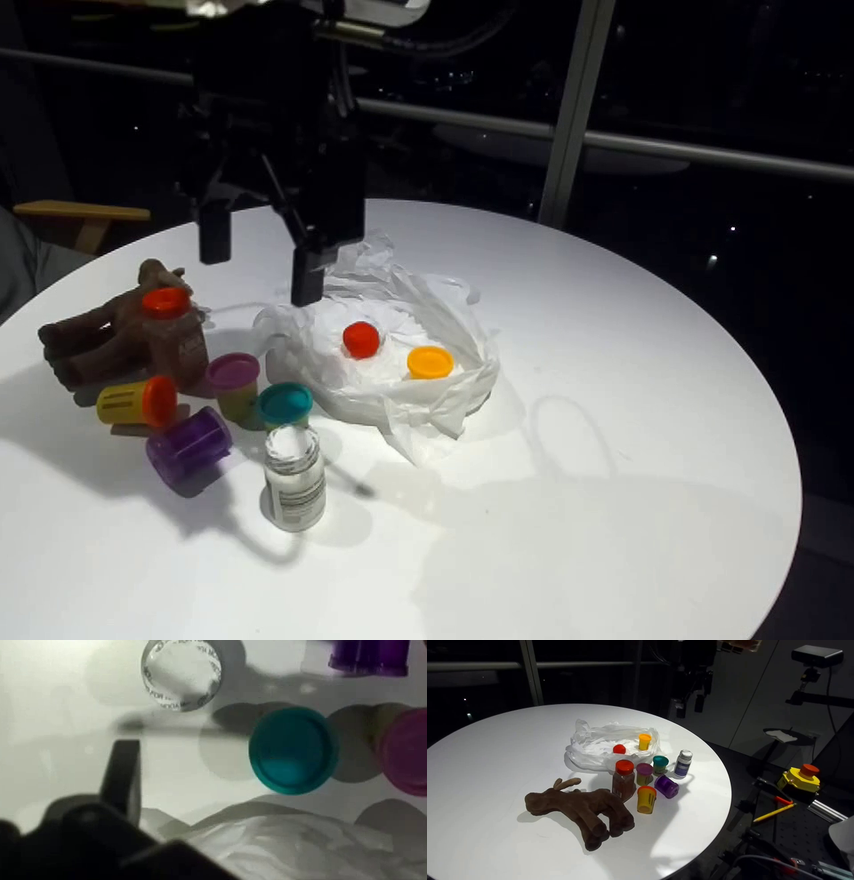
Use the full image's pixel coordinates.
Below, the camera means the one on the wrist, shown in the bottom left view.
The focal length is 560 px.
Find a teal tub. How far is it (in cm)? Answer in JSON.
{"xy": [293, 749], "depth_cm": 32.0}
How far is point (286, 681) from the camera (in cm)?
36.6
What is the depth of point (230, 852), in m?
0.383
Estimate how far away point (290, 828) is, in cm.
38.0
